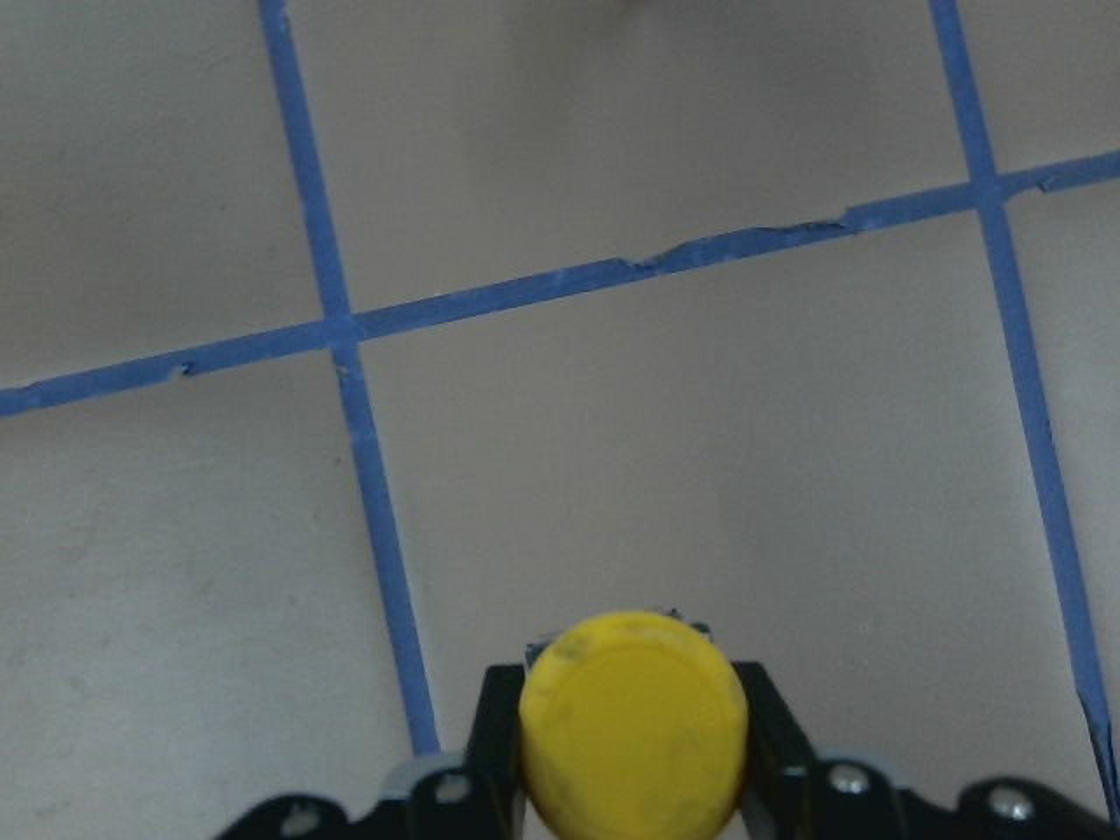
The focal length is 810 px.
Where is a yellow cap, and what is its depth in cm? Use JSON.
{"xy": [632, 700], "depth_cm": 13.6}
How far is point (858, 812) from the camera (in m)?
0.104
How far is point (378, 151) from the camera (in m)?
0.294
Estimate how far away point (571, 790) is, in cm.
13.3
